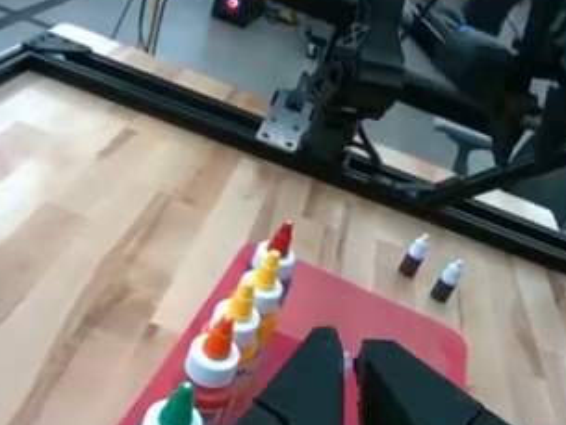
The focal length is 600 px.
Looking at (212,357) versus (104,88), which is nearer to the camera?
(212,357)

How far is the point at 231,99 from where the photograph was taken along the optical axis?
0.815 m

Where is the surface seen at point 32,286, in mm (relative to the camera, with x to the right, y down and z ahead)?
(-184, 55, 445)

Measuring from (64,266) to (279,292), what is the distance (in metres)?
0.195

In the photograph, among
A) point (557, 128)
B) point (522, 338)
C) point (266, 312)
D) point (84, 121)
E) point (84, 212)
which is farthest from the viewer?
point (84, 121)

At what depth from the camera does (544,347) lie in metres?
0.589

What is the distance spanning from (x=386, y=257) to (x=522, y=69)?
24.5 cm

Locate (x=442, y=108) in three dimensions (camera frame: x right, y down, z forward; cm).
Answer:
(23.2, -15.0, 87.8)

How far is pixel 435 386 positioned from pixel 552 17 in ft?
1.487

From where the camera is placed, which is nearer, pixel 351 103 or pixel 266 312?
pixel 266 312

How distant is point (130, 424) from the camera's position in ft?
1.223

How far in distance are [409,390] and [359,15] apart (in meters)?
0.625

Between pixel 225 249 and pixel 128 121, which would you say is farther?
pixel 128 121

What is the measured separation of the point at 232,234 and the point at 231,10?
3.640 m

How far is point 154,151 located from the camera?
667mm

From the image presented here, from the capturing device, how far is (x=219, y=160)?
2.276 ft

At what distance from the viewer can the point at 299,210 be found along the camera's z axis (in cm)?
66.0

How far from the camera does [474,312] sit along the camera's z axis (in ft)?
1.980

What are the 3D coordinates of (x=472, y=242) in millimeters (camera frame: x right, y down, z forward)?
(233, 37, 731)

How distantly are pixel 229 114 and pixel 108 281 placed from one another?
349 mm

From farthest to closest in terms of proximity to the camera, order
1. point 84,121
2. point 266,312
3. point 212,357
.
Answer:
point 84,121 → point 266,312 → point 212,357

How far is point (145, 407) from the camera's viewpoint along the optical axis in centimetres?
38.6

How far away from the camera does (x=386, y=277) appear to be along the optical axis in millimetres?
606
